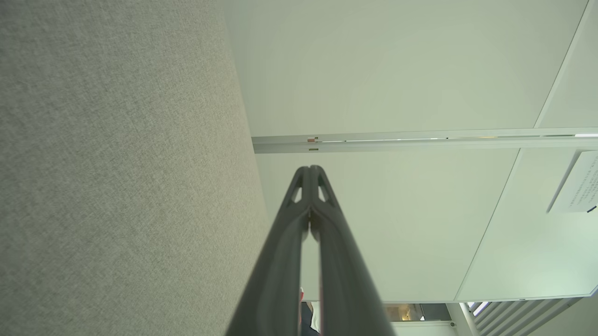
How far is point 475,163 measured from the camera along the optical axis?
0.781 m

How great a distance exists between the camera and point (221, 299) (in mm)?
317

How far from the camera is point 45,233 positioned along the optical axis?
4.75 inches

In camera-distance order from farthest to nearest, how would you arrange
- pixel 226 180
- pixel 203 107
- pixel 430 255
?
pixel 430 255, pixel 226 180, pixel 203 107

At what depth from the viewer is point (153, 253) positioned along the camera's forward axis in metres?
0.199

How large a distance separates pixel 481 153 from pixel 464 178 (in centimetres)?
10.8

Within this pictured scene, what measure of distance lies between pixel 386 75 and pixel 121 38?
2.174 ft

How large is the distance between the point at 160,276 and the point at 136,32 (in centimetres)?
21.5

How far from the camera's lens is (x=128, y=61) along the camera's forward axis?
0.569ft

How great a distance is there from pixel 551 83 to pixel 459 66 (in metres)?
0.277

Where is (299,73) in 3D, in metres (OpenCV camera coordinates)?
(0.003, -0.268, 0.700)

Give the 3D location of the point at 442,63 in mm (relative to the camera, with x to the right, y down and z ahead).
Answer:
(407, -278, 635)

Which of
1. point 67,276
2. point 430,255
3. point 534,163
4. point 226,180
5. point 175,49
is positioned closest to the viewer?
point 67,276

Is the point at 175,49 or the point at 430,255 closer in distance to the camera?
the point at 175,49

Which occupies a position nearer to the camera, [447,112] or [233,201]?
[233,201]

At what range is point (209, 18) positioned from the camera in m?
0.311

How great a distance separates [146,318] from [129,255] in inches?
2.57

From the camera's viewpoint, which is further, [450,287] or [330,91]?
[450,287]

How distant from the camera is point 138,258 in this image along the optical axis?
0.597 feet

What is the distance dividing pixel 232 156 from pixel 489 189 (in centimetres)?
94.5

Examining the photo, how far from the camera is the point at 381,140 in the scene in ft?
2.538

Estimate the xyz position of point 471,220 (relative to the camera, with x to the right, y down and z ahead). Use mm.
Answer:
(705, 247, 914)

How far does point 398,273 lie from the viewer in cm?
113.6
